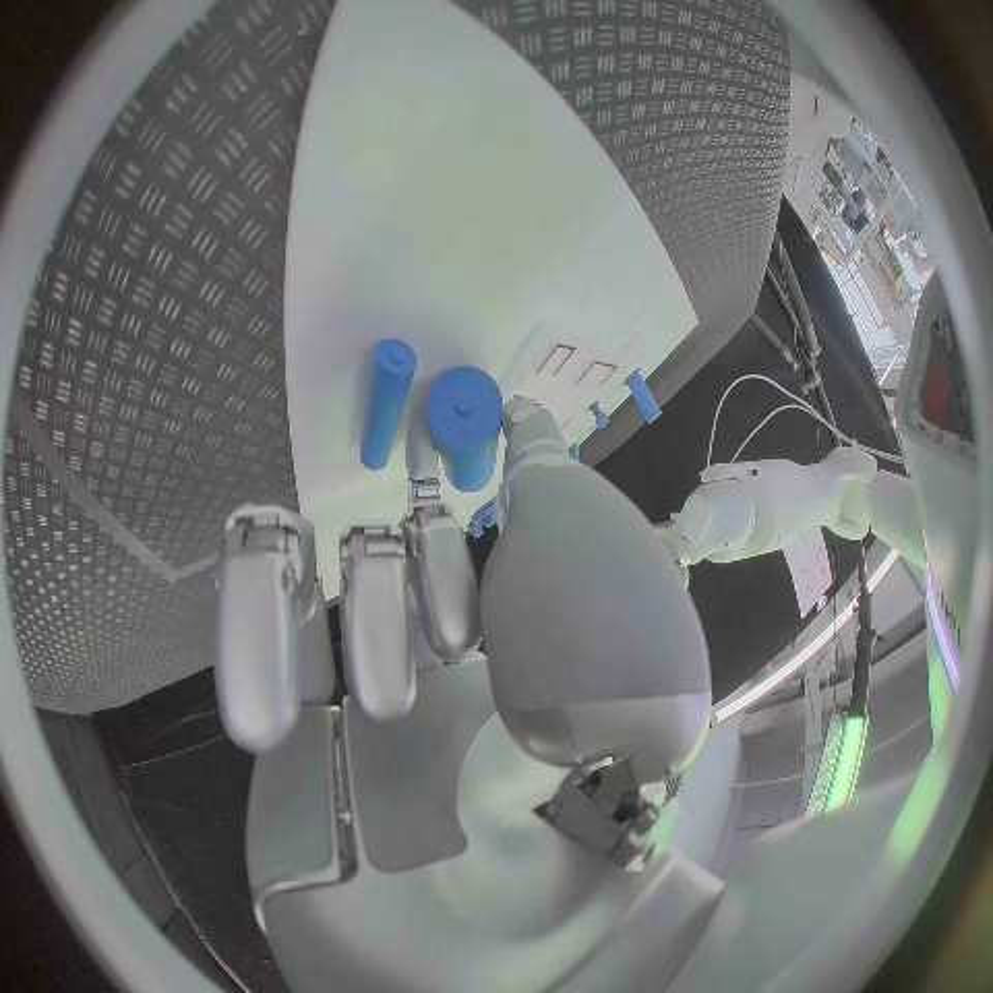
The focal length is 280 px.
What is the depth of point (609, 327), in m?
0.162
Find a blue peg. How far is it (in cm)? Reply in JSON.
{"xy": [389, 400], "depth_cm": 9.0}
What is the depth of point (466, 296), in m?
0.092
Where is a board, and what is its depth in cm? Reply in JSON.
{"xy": [497, 187], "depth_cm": 6.3}
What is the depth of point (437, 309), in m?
0.090
